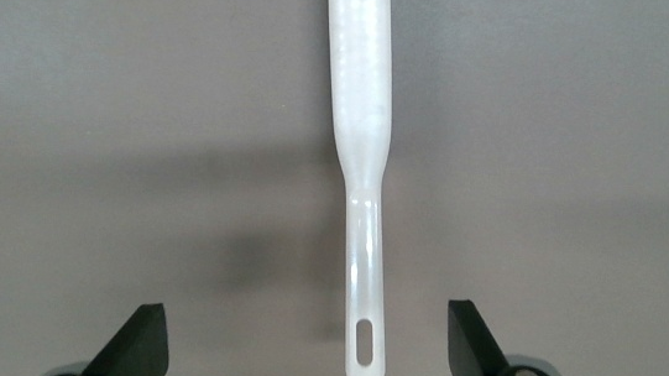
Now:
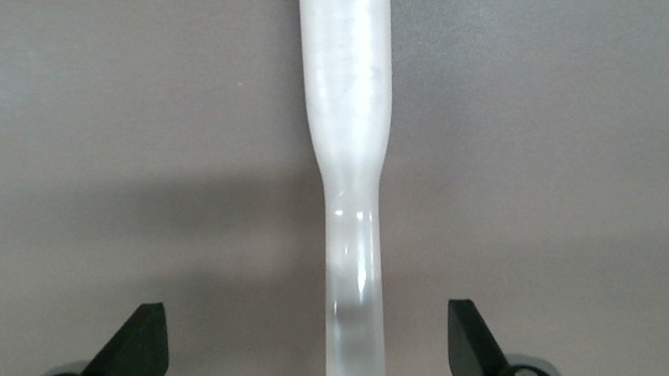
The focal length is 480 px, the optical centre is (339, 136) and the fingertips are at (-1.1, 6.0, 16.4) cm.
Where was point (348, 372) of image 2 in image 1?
[359, 300]
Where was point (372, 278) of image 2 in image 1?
[376, 244]
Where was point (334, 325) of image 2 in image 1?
[351, 273]
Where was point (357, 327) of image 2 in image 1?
[367, 274]
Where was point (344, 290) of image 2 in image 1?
[358, 251]
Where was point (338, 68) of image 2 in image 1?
[356, 106]
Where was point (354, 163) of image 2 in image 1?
[365, 169]
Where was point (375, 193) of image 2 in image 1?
[379, 188]
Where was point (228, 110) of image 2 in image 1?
[271, 119]
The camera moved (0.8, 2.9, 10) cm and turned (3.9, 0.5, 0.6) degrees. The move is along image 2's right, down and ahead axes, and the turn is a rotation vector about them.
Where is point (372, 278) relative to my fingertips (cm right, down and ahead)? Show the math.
Match in image 1: (376, 244)
Lens distortion: small
Corrected for the turn = (376, 244) rotated by (-3.9, -0.5, -0.6) degrees = (374, 278)
Disparity in x = 374 - 372 = 2 px, too small to triangulate
Depth ≈ 20.1 cm
Right of the camera = (x - centre x) · depth / focal length = (372 - 339) · 20.1 / 480 = 1.4 cm
Down from the camera = (y - centre y) · depth / focal length = (278 - 136) · 20.1 / 480 = 5.9 cm
Offset = (right, down, depth) - fingertips = (1.4, 5.9, 20.1) - (-1.1, 6.0, 16.4) = (2.5, -0.1, 3.7) cm
Between the fingers? no
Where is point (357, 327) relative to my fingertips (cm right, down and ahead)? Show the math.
Match in image 1: (367, 274)
Lens distortion: small
Corrected for the turn = (367, 274) rotated by (-3.9, -0.5, -0.6) degrees = (365, 310)
Disparity in y = 310 - 327 = -17 px
Pixels from centre = 310 - 136 = 174 px
Depth = (focal length · move down - pixels from centre · move ahead) / disparity = (480 · 2.9 - 174 · 10) / (-17) = (1392 - 1740) / (-17) = -348 / (-17) = 20.5 cm
Right of the camera = (x - centre x) · depth / focal length = (357 - 339) · 20.5 / 480 = 0.8 cm
Down from the camera = (y - centre y) · depth / focal length = (327 - 136) · 20.5 / 480 = 8.2 cm
Offset = (right, down, depth) - fingertips = (0.8, 8.2, 20.5) - (-1.1, 6.0, 16.4) = (1.9, 2.2, 4.1) cm
Between the fingers? no
